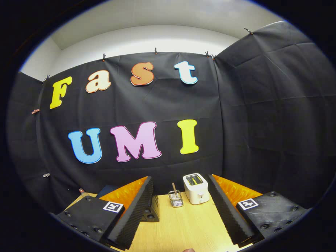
Q: Roughly how far is the toaster at [196, 189] from the dark block at [151, 213] in the actual scene? Roughly is fine.
A: roughly 0.28 metres
Q: Roughly how far is the spot at [142, 96] from the wall cloth at [271, 121] in the actual scene? Roughly is fine.
A: roughly 0.93 metres
Q: Roughly how far is the spot at [121, 79] from the spot at [151, 70] in the actual scene? Roughly is fine.
A: roughly 0.26 metres
Q: Roughly how far is the spot at [203, 122] from the spot at [233, 106] in the actual scene? Roughly is fine.
A: roughly 0.30 metres
